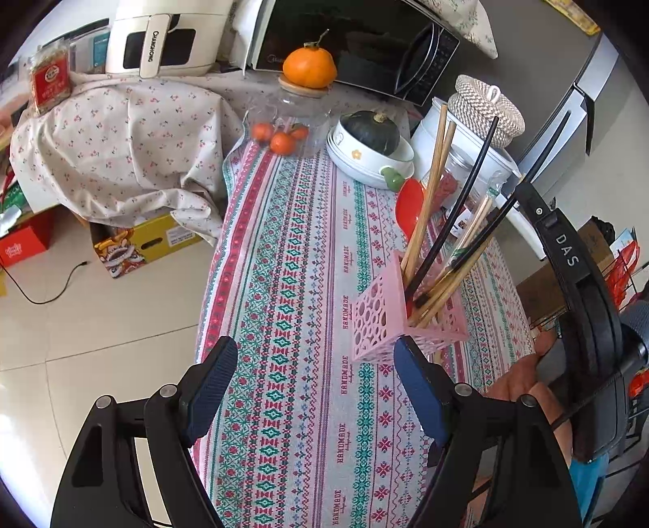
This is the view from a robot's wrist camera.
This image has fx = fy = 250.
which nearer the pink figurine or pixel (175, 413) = pink figurine not found
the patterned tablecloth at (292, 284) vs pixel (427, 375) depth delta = 19.0cm
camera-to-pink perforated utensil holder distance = 19.0cm
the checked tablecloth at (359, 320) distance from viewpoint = not in this picture
